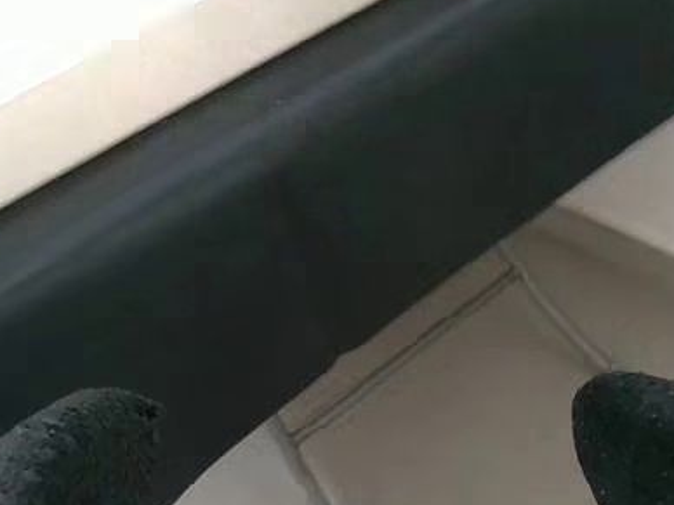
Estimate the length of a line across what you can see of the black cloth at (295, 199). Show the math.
Real size ≈ 12.2 cm
Endpoints: (234, 82), (368, 337)
Size in pixels = √((368 - 234)² + (337 - 82)²) = 288 px
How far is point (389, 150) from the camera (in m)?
0.28
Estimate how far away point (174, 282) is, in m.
0.26
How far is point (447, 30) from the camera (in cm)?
28.0
